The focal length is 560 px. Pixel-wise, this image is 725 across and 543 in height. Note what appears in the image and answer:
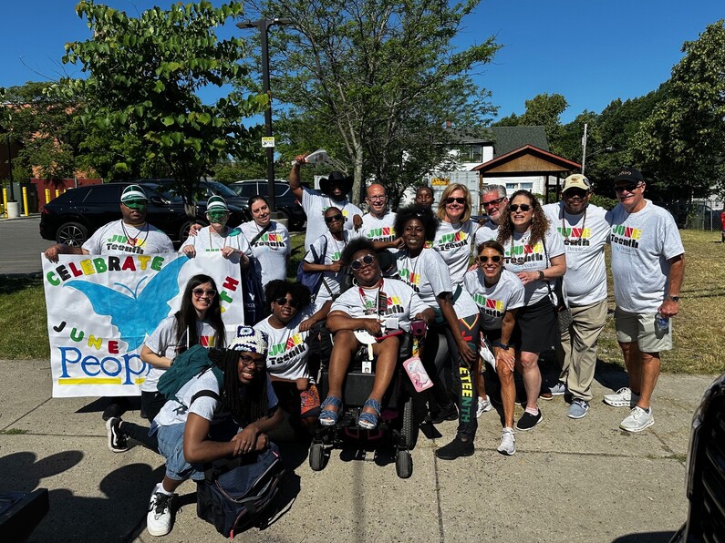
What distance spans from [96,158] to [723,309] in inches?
333

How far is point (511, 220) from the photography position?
434 centimetres

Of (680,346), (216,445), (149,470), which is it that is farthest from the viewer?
(680,346)

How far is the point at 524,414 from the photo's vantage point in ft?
14.1

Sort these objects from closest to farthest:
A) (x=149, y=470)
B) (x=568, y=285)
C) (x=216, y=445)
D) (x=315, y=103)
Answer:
(x=216, y=445)
(x=149, y=470)
(x=568, y=285)
(x=315, y=103)

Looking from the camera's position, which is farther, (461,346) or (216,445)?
(461,346)

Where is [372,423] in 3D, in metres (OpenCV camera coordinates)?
(0.06, 0.92, 3.37)

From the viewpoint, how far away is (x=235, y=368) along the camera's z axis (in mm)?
3143

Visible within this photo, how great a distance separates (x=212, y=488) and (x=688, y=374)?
470 cm

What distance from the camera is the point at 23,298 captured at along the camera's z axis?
8.39 m

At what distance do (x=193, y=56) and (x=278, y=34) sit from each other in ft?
30.1

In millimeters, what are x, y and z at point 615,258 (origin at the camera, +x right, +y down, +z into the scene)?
(1999, -105, 4438)

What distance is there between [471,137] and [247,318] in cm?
1552

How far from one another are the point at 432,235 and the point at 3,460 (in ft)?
11.5

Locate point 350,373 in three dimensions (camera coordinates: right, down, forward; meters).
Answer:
(-0.08, 0.67, 3.67)

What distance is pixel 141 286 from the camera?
4653 mm

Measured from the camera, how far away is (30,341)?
6559 mm

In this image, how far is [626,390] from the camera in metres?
4.85

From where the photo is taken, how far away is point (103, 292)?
460 cm

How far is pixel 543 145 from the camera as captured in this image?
2166 inches

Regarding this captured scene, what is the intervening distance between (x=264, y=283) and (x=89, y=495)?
2.29 m

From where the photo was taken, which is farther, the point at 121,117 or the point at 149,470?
the point at 121,117
